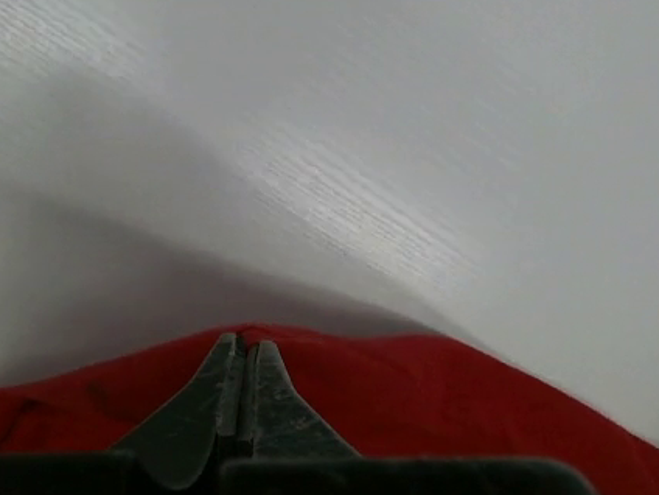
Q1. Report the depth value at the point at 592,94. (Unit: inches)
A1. 12.9

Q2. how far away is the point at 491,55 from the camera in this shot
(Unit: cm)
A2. 29.9

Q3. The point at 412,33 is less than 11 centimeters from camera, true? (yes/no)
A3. No

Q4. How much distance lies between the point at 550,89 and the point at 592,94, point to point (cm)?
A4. 2.8

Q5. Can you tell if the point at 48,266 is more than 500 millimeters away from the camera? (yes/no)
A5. No

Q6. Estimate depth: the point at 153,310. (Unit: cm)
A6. 25.6

